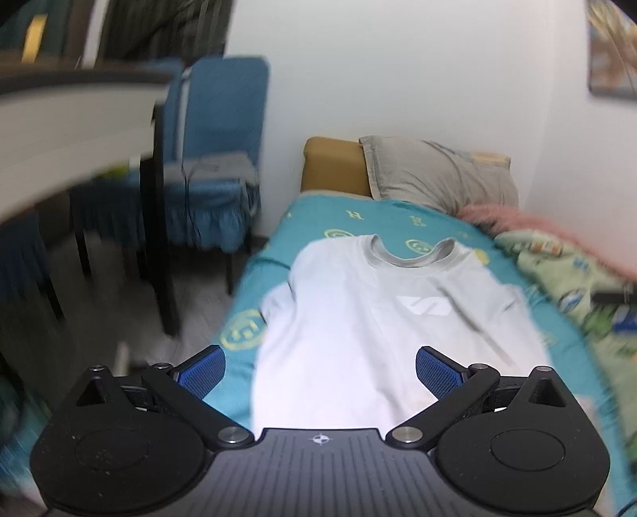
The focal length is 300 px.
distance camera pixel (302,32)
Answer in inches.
36.8 in

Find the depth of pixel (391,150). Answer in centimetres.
100.9 cm

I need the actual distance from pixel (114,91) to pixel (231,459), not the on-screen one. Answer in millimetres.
582 mm

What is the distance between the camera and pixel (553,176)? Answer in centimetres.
99.8 cm

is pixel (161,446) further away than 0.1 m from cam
no

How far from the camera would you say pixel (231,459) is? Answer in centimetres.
5.1 cm

